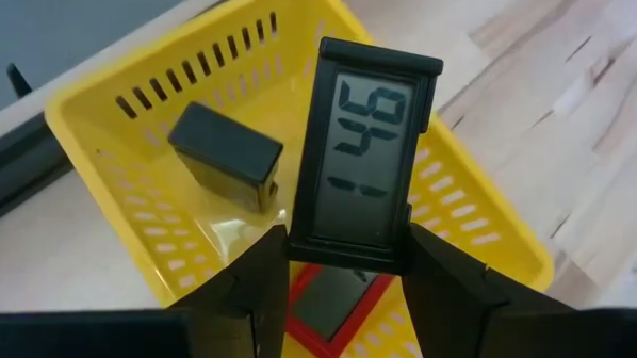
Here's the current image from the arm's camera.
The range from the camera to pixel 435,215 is one hundred fifty-four millimetres.
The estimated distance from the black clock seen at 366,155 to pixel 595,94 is two hundred six millimetres.
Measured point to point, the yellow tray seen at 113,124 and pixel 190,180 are forty-three millimetres apart.
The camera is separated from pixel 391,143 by ninety-five millimetres.
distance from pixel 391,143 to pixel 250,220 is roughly ninety-two millimetres
